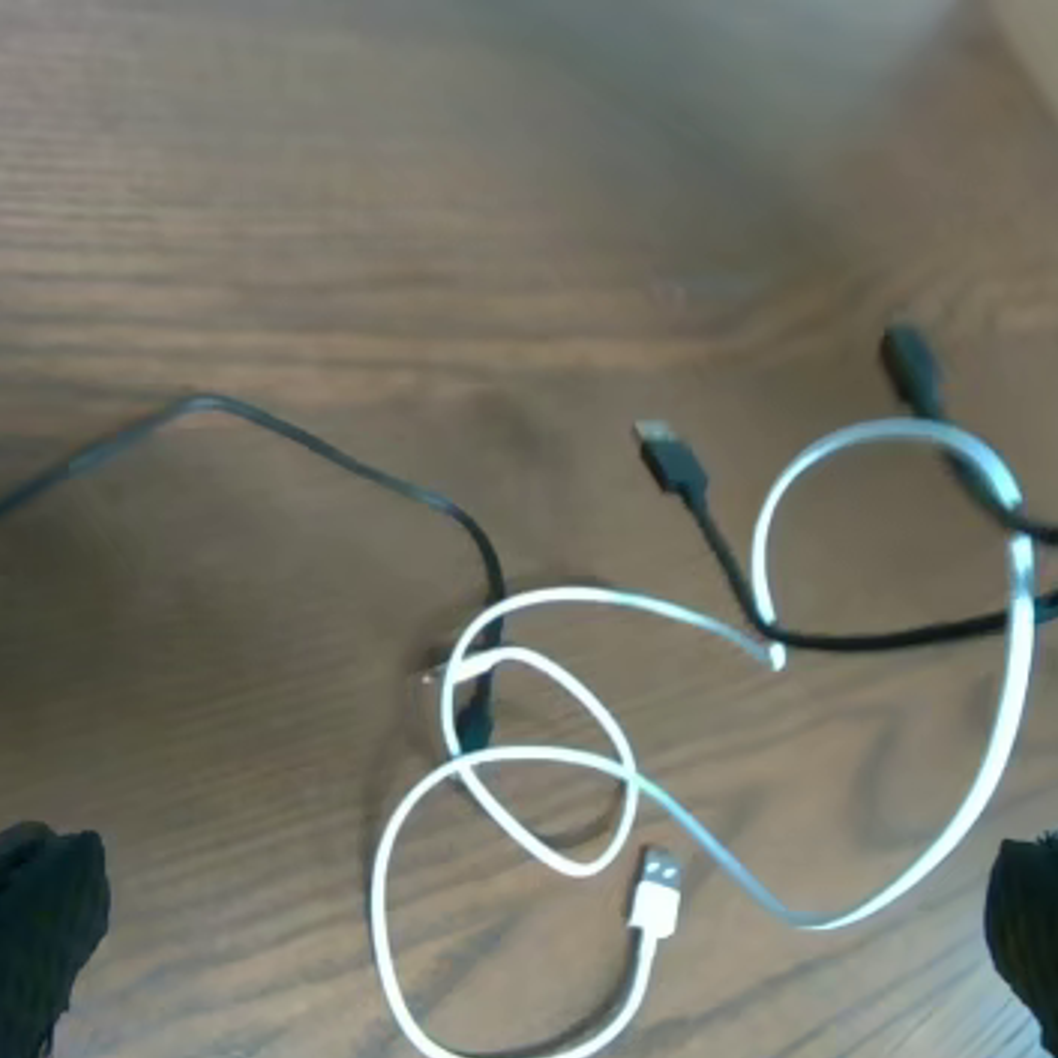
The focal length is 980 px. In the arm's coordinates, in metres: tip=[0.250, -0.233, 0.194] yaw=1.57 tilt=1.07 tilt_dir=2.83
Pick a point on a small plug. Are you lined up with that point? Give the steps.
Small plug: pixel (657, 885)
Spot straight below the gripper: (167, 1018)
Error right in the image ≈ 0.148 m
Error up in the image ≈ 0.047 m
Image right, in the arm's axes = (cos(yaw), sin(yaw)) = (cos(1.57), sin(1.57)) = (0.001, 1.000)
Image up, in the arm's axes = (-sin(yaw), cos(yaw)) = (-1.000, 0.001)
Move = error right × image right + error up × image up = 0.148 × (0.001, 1.000) + 0.047 × (-1.000, 0.001) = (-0.047, 0.148) m
Target = tip + move = (0.250, -0.233) + (-0.047, 0.148) = (0.203, -0.085) m
Length of the move = √((-0.047)² + 0.148²) = 0.155 m
Lined up (within 0.02 m)? 0.155 ≥ 0.02, so no
